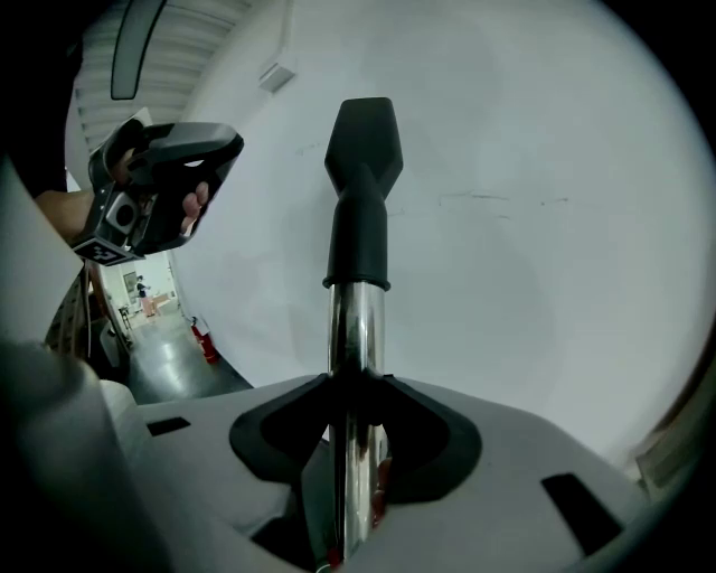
[request] Is the spot at (439,293) less than 18 in away from where the picture was taken? True or false?
[reply] True
[request] Depth reading at the spot at (269,326)?
[reply] 19.2 in
[request] Which object, the spot at (214,246) or the spot at (357,280), has more distance to the camera?
[reply] The spot at (214,246)
[request] Check whether the spot at (336,328) lies at a greater depth than the spot at (232,294). True or false?
[reply] False
[request] I need the actual distance from the spot at (214,246) to the spot at (300,325), not the on-screen one.
[reply] 22.7 in
[request] Estimate depth: the spot at (300,325).
[reply] 15.7 in
